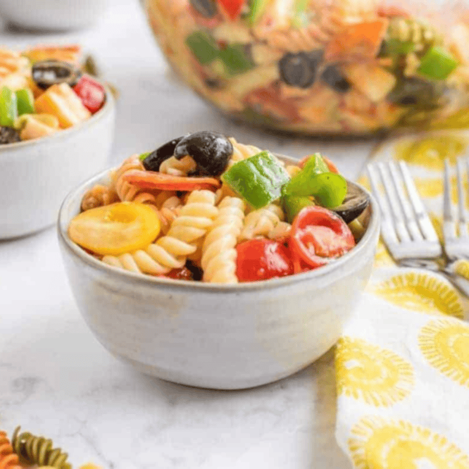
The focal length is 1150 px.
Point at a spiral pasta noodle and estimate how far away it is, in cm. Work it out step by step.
Position in the image: (174, 238)
Edges: (129, 270), (215, 199)
Span in pixels = sqrt((215 - 129)^2 + (270 - 199)^2) = 112 px
Actual span ≈ 3.7 cm
Depth = focal length * actual span / span in pixels = 1150 * 3.7 / 112 = 38.0 cm
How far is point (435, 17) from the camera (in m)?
0.558
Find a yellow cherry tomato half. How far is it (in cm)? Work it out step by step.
Position in the image: (115, 228)
Edges: (68, 233), (159, 223)
Span in pixels = sqrt((159 - 68)^2 + (233 - 223)^2) = 92 px
Actual span ≈ 3.1 cm
Depth = focal length * actual span / span in pixels = 1150 * 3.1 / 92 = 38.8 cm
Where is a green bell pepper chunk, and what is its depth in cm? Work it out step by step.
Position in the image: (257, 179)
Edges: (221, 178), (289, 179)
Span in pixels = sqrt((289 - 221)^2 + (179 - 178)^2) = 68 px
Actual span ≈ 2.3 cm
Depth = focal length * actual span / span in pixels = 1150 * 2.3 / 68 = 38.9 cm
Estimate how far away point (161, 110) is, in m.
0.673
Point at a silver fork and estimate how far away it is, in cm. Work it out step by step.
Position in the image: (407, 221)
Edges: (377, 163), (466, 295)
Span in pixels = sqrt((466 - 377)^2 + (295 - 163)^2) = 159 px
Actual span ≈ 6.9 cm
Depth = focal length * actual span / span in pixels = 1150 * 6.9 / 159 = 49.9 cm
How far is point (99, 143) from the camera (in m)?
0.514
